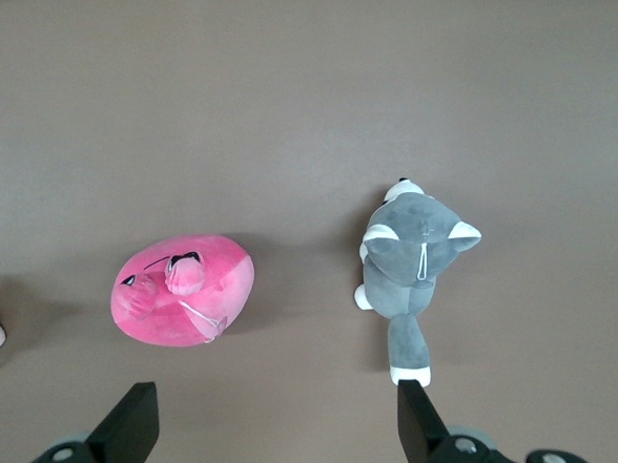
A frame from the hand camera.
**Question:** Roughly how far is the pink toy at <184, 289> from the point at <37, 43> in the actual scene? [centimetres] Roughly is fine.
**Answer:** Close to 45 centimetres.

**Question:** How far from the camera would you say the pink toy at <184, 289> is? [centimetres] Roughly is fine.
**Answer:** 43 centimetres.

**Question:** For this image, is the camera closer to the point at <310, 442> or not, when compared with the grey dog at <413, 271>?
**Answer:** no

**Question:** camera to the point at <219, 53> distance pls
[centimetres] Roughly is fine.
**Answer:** That's 60 centimetres.

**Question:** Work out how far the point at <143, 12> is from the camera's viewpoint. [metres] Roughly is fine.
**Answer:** Depth: 0.59 metres.

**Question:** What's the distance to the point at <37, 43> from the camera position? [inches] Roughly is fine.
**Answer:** Roughly 23 inches.

